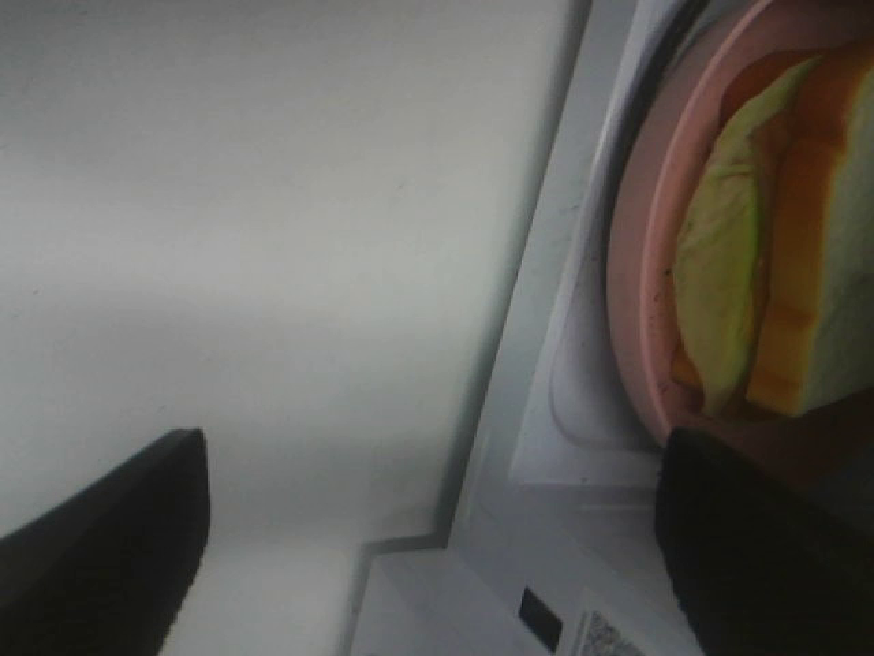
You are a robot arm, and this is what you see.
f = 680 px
Looking at the image, how far left or right of the fingertips is the pink plate at pixel (x=678, y=133)?
Answer:
80 millimeters to the right, more or less.
As the gripper's camera sees it, which way, up or down, to aim at the pink plate at pixel (x=678, y=133)?
Answer:
It's up.
how far away is the pink plate at pixel (x=678, y=133) from the camera in this shot
Answer:
Somewhere near 221 millimeters.
